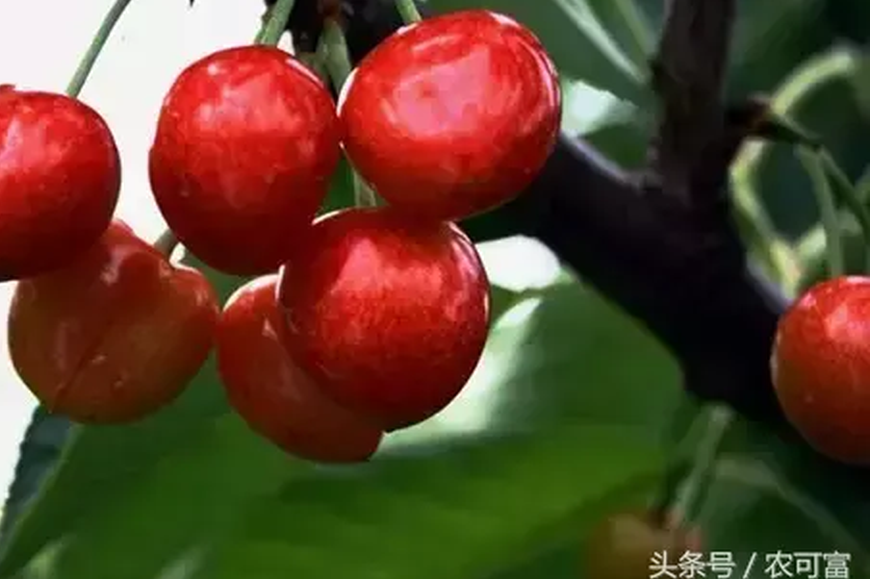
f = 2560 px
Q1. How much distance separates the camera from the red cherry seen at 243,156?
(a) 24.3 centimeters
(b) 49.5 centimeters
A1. a

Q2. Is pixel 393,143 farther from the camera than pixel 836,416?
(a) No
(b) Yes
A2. a

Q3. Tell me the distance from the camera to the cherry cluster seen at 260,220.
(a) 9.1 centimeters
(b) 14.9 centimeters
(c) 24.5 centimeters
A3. c

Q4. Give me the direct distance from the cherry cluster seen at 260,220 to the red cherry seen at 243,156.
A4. 0.6 centimeters

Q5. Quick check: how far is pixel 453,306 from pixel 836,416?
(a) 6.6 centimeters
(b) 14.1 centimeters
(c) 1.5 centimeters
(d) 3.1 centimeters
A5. a

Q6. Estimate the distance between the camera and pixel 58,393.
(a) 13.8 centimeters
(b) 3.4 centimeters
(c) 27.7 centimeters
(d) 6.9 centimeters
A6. c

